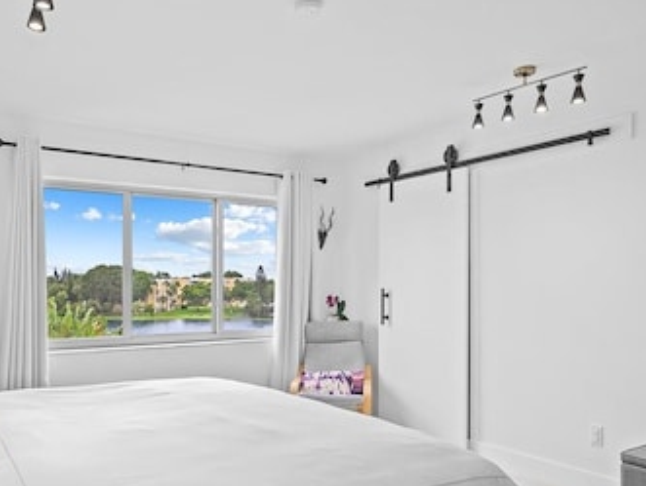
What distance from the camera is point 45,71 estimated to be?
3245 mm

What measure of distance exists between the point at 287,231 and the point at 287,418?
317 centimetres

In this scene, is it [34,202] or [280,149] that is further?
[280,149]

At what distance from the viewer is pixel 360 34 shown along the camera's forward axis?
9.99ft

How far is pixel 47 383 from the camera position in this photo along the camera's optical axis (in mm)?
3833

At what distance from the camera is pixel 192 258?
200 inches

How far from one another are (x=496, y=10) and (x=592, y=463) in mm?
2715

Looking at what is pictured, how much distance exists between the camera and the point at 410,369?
4.94 metres

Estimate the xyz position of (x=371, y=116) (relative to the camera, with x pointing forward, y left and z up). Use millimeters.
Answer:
(4520, -325, 932)

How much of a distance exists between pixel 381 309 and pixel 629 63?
254 cm

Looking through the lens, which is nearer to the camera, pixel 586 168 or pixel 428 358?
pixel 586 168

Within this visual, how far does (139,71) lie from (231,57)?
570 mm

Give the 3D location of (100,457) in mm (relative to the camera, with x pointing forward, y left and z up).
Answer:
(1710, 708, -683)

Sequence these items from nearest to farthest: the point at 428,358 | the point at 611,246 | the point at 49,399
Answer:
the point at 49,399, the point at 611,246, the point at 428,358

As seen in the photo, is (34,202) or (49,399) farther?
(34,202)

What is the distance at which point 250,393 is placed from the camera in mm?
2786

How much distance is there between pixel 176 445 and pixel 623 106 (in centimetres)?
326

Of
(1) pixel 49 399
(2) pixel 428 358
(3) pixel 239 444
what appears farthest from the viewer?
(2) pixel 428 358

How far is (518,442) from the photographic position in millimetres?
4182

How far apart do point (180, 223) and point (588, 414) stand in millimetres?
3363

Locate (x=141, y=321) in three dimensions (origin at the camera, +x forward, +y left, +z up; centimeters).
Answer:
(468, 155, -66)

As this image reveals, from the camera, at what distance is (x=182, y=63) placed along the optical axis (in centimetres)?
327

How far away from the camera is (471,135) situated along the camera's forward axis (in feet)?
15.2
